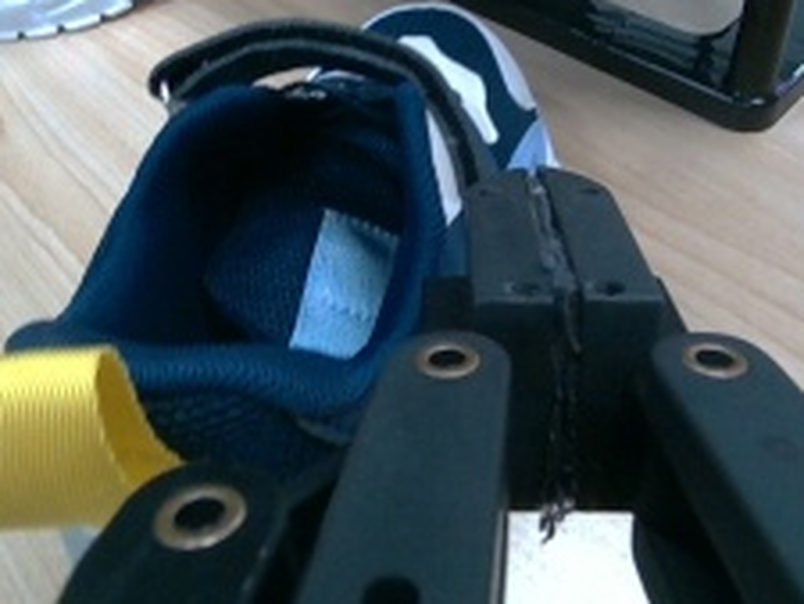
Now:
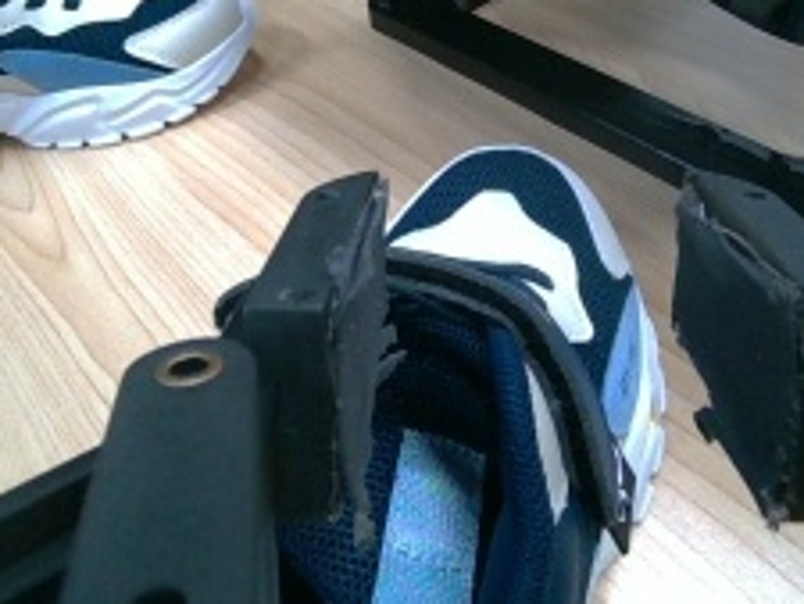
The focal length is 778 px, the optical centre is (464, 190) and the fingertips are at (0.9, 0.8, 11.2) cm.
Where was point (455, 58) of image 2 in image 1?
out of view
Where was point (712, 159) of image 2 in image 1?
[618, 38]
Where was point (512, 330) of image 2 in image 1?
[415, 83]
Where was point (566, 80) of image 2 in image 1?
out of view
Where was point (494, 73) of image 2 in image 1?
out of view
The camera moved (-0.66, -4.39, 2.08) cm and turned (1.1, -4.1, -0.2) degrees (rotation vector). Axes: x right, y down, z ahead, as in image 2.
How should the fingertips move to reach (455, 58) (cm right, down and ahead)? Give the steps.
In image 1: out of view, so can't triangulate
Depth by eye ~ 36.1 cm
Right of the camera = (x - centre x) * depth / focal length = (455 - 464) * 36.1 / 778 = -0.4 cm
Down from the camera = (y - centre y) * depth / focal length = (58 - 190) * 36.1 / 778 = -6.1 cm
Offset = (right, down, depth) - fingertips = (-0.4, -6.1, 36.1) - (0.9, 0.8, 11.2) = (-1.3, -6.9, 24.9) cm
If I closed now, would that point be between the fingertips? no
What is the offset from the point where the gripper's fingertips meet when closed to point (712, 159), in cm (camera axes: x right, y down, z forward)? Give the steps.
In image 1: (618, 38)
Lens distortion: small
With the camera's turn undone = (618, 38) rotated by (-1.1, 4.1, 0.2) degrees = (677, 52)
Shift in y = 52 - 159 = -107 px
Pixels from centre = 52 - 190 = -138 px
Depth = (focal length * move down - pixels from centre * move ahead) / shift = (778 * (-4.39) - (-138) * 2.08) / (-107) = (-3415.42 - (-287.04)) / (-107) = -3128.38 / (-107) = 29.2 cm
Right of the camera = (x - centre x) * depth / focal length = (712 - 464) * 29.2 / 778 = 9.3 cm
Down from the camera = (y - centre y) * depth / focal length = (159 - 190) * 29.2 / 778 = -1.2 cm
Offset = (right, down, depth) - fingertips = (9.3, -1.2, 29.2) - (0.9, 0.8, 11.2) = (8.4, -2.0, 18.0) cm
If I closed now, would that point be between the fingertips? no
